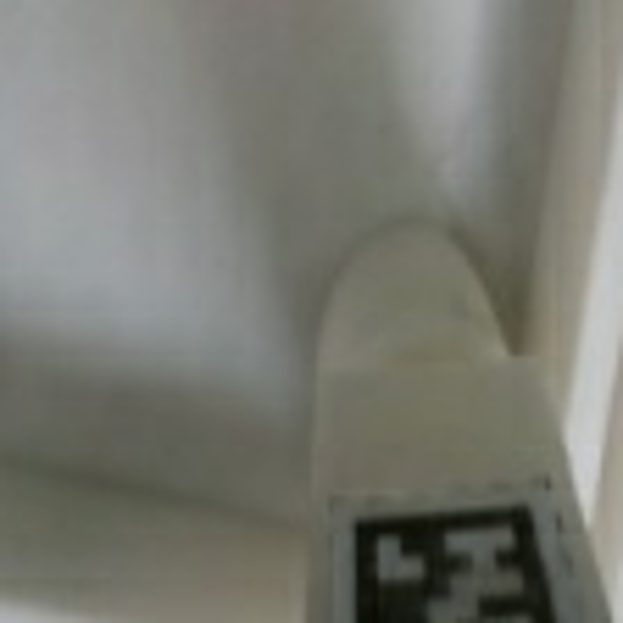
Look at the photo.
> What's the distance to the black-and-white tag @ x=453, y=609 from the camera position?
A: 21.9 centimeters
B: 8.8 centimeters
C: 5.5 centimeters
D: 13.9 centimeters
B
> Out of pixel x=347, y=603 and pixel x=292, y=191, which one is the farther away?
A: pixel x=347, y=603
B: pixel x=292, y=191
B
> What distance is pixel x=547, y=130 from the camera at?
A: 14.8 centimeters
B: 9.6 centimeters
A
> depth of pixel x=475, y=130
A: 14.8 centimeters
B: 24.2 centimeters
A
> From this vantage point, how far off is pixel x=353, y=8?
A: 23.8 centimeters
B: 14.4 centimeters
B
> In three-dimensional space, how far apart are the black-and-white tag @ x=453, y=609 and pixel x=292, y=191?
A: 32.0 centimeters
B: 14.9 centimeters
C: 7.0 centimeters
D: 68.5 centimeters
C
